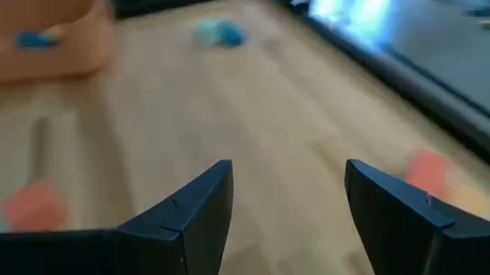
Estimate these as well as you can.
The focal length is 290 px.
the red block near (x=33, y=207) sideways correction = 195 mm left
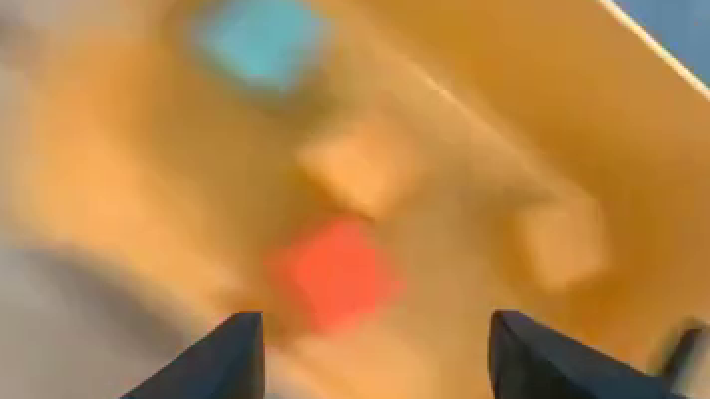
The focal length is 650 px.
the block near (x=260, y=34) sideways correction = 33 mm left
